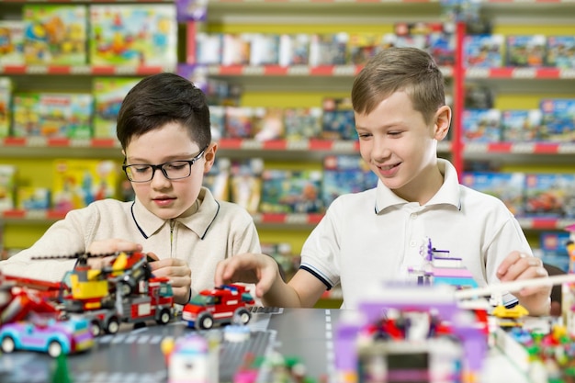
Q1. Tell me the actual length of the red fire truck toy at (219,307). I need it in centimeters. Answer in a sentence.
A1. I'd say 9 centimetres.

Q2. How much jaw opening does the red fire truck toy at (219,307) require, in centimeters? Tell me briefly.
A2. Around 4 centimetres, I'd say.

